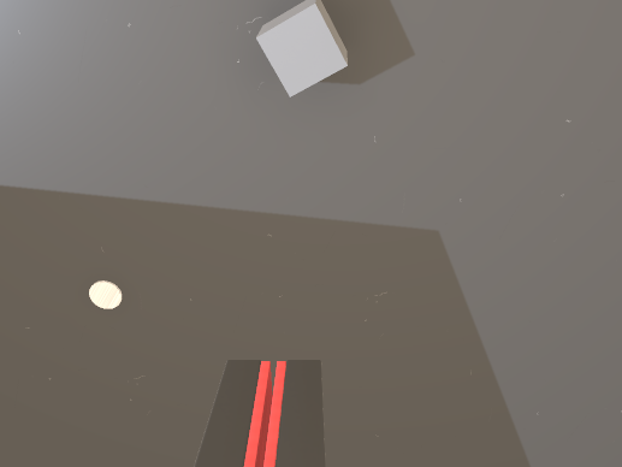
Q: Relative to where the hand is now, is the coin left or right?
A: Left, judging by the image.
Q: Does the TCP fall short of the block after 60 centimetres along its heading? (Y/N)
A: N
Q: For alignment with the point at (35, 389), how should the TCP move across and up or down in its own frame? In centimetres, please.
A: Shift 20.1 centimetres left and 22.7 centimetres down.
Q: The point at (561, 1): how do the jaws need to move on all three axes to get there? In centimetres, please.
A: To get to the point at (561, 1): 12.2 centimetres right, 3.2 centimetres up and 25.8 centimetres forward.
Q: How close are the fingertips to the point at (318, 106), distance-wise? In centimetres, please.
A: I estimate 26.1 centimetres.
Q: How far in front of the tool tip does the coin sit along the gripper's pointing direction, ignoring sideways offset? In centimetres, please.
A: Around 26.4 centimetres to go.
